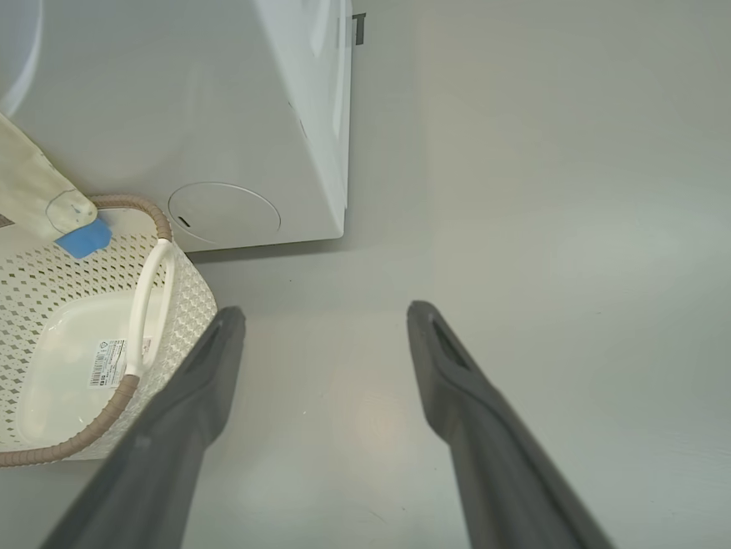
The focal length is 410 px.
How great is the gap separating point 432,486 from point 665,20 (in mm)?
666

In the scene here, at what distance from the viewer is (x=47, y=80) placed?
10.59 inches

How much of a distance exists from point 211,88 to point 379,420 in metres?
0.309

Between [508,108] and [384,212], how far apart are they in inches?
8.41

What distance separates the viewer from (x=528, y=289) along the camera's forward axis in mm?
428

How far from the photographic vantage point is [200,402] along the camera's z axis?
79 mm

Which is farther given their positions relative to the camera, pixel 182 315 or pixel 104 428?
pixel 182 315

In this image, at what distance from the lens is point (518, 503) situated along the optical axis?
0.217 ft

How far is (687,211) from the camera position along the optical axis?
44.4cm

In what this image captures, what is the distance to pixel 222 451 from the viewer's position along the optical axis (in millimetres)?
391

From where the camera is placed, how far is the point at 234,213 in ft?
1.335

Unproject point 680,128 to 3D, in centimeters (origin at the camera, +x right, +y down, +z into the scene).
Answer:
(35.4, -16.4, 49.6)

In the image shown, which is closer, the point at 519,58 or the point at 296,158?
the point at 296,158

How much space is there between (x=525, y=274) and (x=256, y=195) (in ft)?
0.917

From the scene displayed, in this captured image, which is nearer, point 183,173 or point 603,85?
point 183,173

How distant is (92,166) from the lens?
1.126 feet

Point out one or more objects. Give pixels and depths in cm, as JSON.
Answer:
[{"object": "washing machine", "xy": [212, 89], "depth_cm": 28.3}]

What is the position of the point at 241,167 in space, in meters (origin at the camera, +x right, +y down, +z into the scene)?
(-0.106, -0.092, 0.351)
